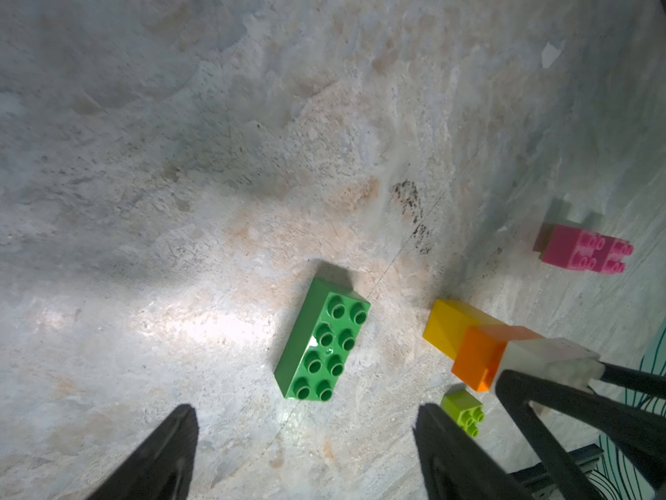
Suppose the lens faces north horizontally: is the plain orange cube @ (479,356) more to the east or west of the image centre?
East.
With pixel x increasing to the right, is the plain orange cube @ (479,356)'s x-coordinate minus the image centre's x negative or positive?
Positive.
If y increases upward from the bottom of the image, is the y of the pink brick @ (573,243) minus the y of the plain orange cube @ (479,356) negative or positive?
Positive.
Does the pink brick @ (573,243) come before or after the image centre in a left-to-right scan?
After.
If you kept only the pixel columns with index above width / 2, would the pink brick @ (573,243) still be visible?
Yes.
